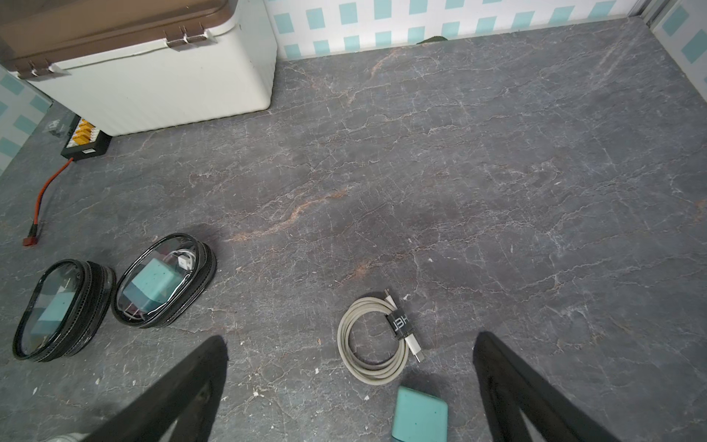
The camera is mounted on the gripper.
In the left-right direction, how far is the teal adapter from the fingers?
A) left by 5.7 centimeters
B) right by 5.7 centimeters
-> B
What is the remaining forward travel for the fingers to reach the teal adapter?
A) 5.0 centimeters
B) 24.0 centimeters
C) 10.9 centimeters
-> A
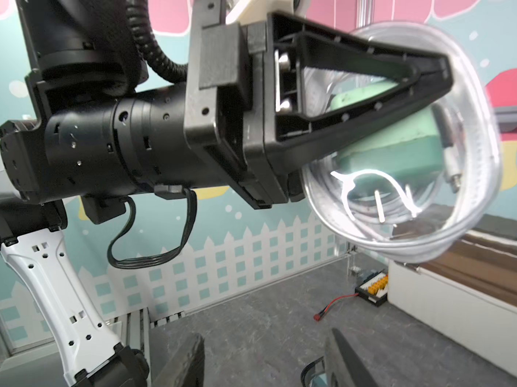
In the left-right direction, how far is the teal plug at pixel <389, 152> from the fingers?
A) right by 5.4 centimeters
B) left by 5.4 centimeters
-> A
What is the remaining forward travel for the fingers to reach the teal plug at pixel <389, 152>?
A) 4.2 centimeters
B) 2.5 centimeters
-> A
